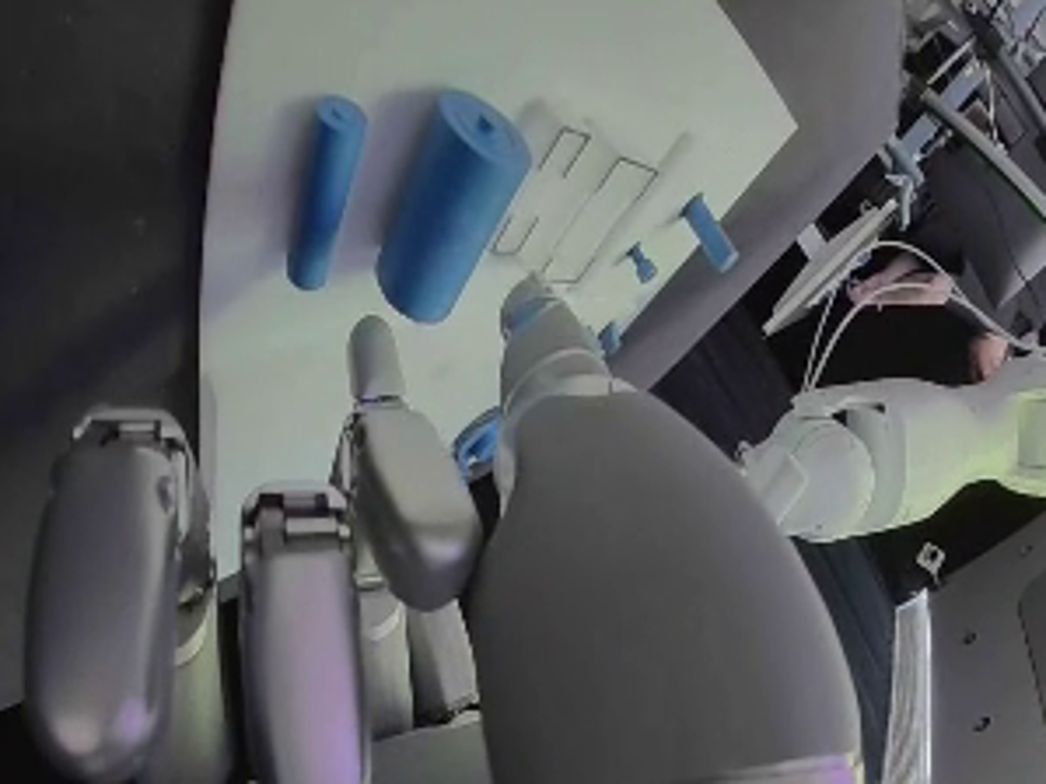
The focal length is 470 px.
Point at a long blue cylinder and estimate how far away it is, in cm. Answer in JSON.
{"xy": [470, 166], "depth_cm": 12.3}
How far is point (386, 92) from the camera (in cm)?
12.1
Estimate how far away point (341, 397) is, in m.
0.239
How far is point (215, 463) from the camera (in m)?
0.210
